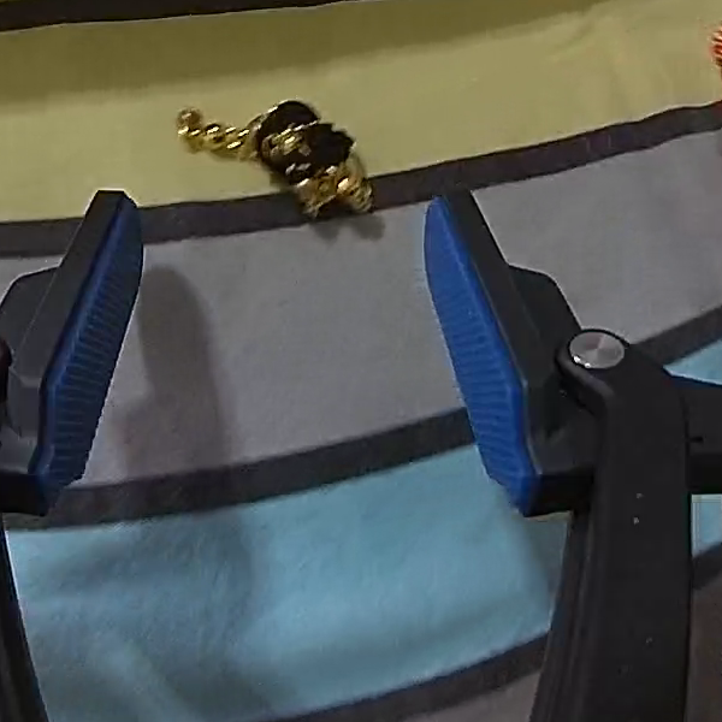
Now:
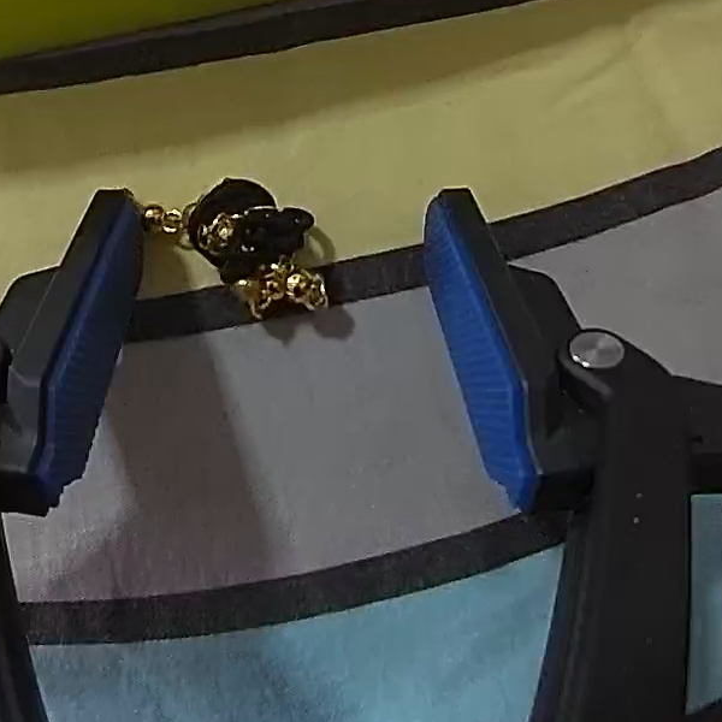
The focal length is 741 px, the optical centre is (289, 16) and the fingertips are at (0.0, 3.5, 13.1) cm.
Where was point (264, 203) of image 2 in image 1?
[318, 121]
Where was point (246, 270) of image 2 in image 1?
[308, 171]
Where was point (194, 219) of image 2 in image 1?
[260, 132]
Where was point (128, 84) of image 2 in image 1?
[188, 22]
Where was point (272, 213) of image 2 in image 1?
[326, 129]
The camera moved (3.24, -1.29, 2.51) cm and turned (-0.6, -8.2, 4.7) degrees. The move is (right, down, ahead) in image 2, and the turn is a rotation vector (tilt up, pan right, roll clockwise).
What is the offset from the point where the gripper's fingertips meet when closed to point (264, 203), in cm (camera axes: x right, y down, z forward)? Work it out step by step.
In image 1: (318, 121)
Lens distortion: small
Corrected for the turn = (318, 121) rotated by (0.6, 8.2, -4.7) degrees = (434, 108)
Parallax in x = 434 - 264 = 170 px
Pixels from centre = 434 - 289 = 145 px
Depth = (focal length * move right - pixels from centre * move ahead) / parallax = (741 * 3.24 - 145 * 2.51) / 170 = (2400.84 - 363.95) / 170 = 2036.89 / 170 = 12.0 cm
Right of the camera = (x - centre x) * depth / focal length = (264 - 289) * 12.0 / 741 = -0.4 cm
Down from the camera = (y - centre y) * depth / focal length = (203 - 16) * 12.0 / 741 = 3.0 cm
Offset = (right, down, depth) - fingertips = (-0.4, 3.0, 12.0) - (0.0, 3.5, 13.1) = (-0.4, -0.5, -1.1) cm
Is that point where the fingertips would close? yes
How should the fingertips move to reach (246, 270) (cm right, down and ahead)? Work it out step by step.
In image 1: (308, 171)
Lens distortion: small
Corrected for the turn = (308, 171) rotated by (0.6, 8.2, -4.7) degrees = (428, 159)
Parallax in x = 428 - 246 = 182 px
Pixels from centre = 428 - 289 = 139 px
Depth = (focal length * move right - pixels from centre * move ahead) / parallax = (741 * 3.24 - 139 * 2.51) / 182 = (2400.84 - 348.89) / 182 = 2051.95 / 182 = 11.3 cm
Right of the camera = (x - centre x) * depth / focal length = (246 - 289) * 11.3 / 741 = -0.7 cm
Down from the camera = (y - centre y) * depth / focal length = (270 - 16) * 11.3 / 741 = 3.9 cm
Offset = (right, down, depth) - fingertips = (-0.7, 3.9, 11.3) - (0.0, 3.5, 13.1) = (-0.7, 0.4, -1.8) cm
Is that point where the fingertips would close? yes
